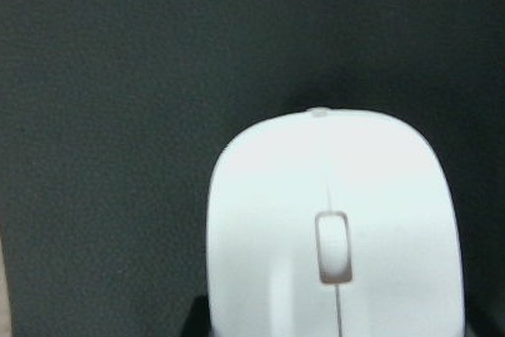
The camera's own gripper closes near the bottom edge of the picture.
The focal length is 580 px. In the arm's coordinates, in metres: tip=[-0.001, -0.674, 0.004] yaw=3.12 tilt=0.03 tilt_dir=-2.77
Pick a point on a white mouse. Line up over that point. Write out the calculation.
White mouse: pixel (336, 288)
Spot straight below the gripper: (334, 325)
Gap right in the image ≈ -0.001 m
Gap up in the image ≈ 0.021 m
Image right, in the arm's axes = (cos(yaw), sin(yaw)) = (cos(3.12), sin(3.12)) = (-1.000, 0.022)
Image up, in the arm's axes = (-sin(yaw), cos(yaw)) = (-0.022, -1.000)
Move = gap right × image right + gap up × image up = -0.001 × (-1.000, 0.022) + 0.021 × (-0.022, -1.000) = (0.001, -0.021) m
Goal = tip + move = (-0.001, -0.674) + (0.001, -0.021) = (0.000, -0.695) m
Length of the move = √(0.001² + (-0.021)²) = 0.021 m
Lined up to begin with (within 0.02 m)? 0.021 ≥ 0.02, so no
